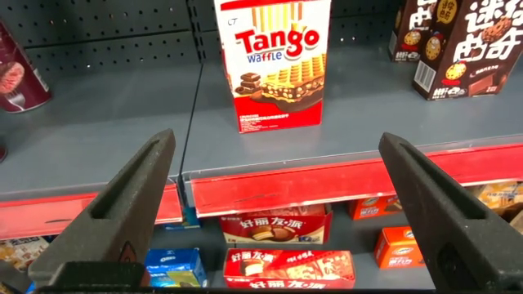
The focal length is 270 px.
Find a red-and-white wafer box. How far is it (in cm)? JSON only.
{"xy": [274, 61], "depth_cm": 26.7}
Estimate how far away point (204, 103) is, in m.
0.38
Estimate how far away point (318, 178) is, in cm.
26.8
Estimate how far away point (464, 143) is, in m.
0.27
